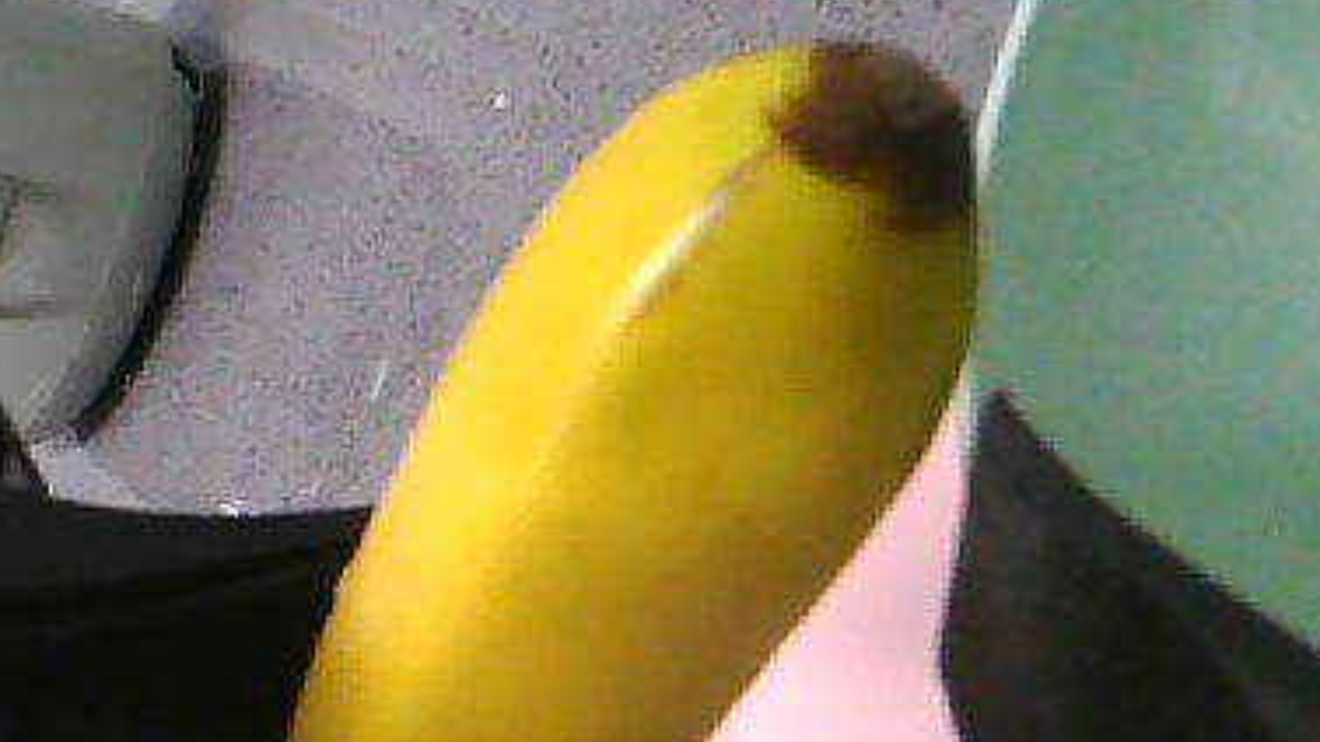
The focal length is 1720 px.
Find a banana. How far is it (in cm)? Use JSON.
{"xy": [695, 383], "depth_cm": 13.2}
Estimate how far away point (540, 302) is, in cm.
14.2
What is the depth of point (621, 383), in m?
0.13
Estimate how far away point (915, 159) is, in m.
0.12
